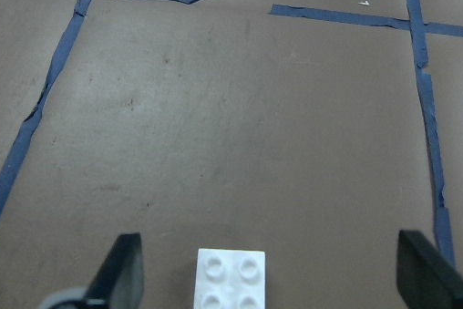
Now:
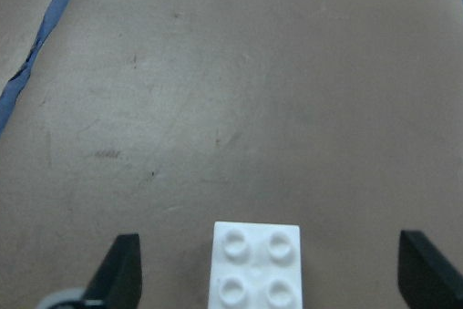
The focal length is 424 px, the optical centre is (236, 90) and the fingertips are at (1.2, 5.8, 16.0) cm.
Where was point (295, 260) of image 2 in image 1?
[261, 280]
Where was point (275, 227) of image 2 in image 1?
[246, 253]
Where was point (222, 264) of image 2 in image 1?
[204, 283]
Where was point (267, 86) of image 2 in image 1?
[243, 126]
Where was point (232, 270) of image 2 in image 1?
[212, 287]
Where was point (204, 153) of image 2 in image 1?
[190, 187]
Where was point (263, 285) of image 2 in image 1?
[235, 300]
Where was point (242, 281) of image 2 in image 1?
[219, 296]
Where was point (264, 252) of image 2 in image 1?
[237, 274]
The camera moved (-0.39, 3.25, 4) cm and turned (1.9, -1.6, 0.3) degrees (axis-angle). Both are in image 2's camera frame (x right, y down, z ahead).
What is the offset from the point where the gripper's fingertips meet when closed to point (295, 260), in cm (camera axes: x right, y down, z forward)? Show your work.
Match in image 1: (261, 280)
Lens distortion: small
Without the rotation = (261, 280) rotated by (-1.9, 1.6, -0.3) degrees = (274, 297)
Shift in y = 297 - 260 = 37 px
Pixels from centre = 297 - 90 = 207 px
Depth = (focal length * move down - pixels from centre * move ahead) / shift = (424 * 3.25 - 207 * 4) / 37 = (1378 - 828) / 37 = 550 / 37 = 14.9 cm
Right of the camera = (x - centre x) * depth / focal length = (295 - 236) * 14.9 / 424 = 2.1 cm
Down from the camera = (y - centre y) * depth / focal length = (260 - 90) * 14.9 / 424 = 6.0 cm
Offset = (right, down, depth) - fingertips = (2.1, 6.0, 14.9) - (1.2, 5.8, 16.0) = (0.9, 0.2, -1.1) cm
If I closed now, would that point be between the fingertips? yes
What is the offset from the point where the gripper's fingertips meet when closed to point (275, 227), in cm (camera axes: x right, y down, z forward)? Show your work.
Match in image 1: (246, 253)
Lens distortion: small
Without the rotation = (246, 253) rotated by (-1.9, 1.6, -0.3) degrees = (259, 269)
Shift in y = 269 - 227 = 42 px
Pixels from centre = 269 - 90 = 179 px
Depth = (focal length * move down - pixels from centre * move ahead) / shift = (424 * 3.25 - 179 * 4) / 42 = (1378 - 716) / 42 = 662 / 42 = 15.8 cm
Right of the camera = (x - centre x) * depth / focal length = (275 - 236) * 15.8 / 424 = 1.5 cm
Down from the camera = (y - centre y) * depth / focal length = (227 - 90) * 15.8 / 424 = 5.1 cm
Offset = (right, down, depth) - fingertips = (1.5, 5.1, 15.8) - (1.2, 5.8, 16.0) = (0.3, -0.7, -0.2) cm
If I closed now, would that point be between the fingertips? yes
